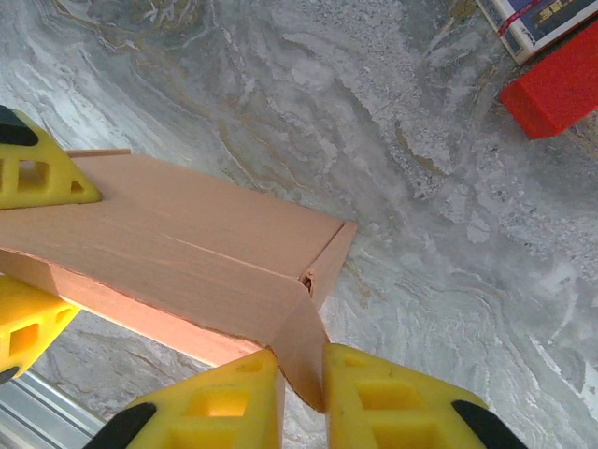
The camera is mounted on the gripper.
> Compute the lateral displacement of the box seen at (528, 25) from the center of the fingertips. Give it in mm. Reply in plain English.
From here, 101 mm to the right.
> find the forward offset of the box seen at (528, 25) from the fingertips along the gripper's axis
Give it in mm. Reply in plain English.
The box seen at (528, 25) is 113 mm ahead.
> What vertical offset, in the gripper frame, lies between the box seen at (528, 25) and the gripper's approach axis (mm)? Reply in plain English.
83 mm up in the tool frame.
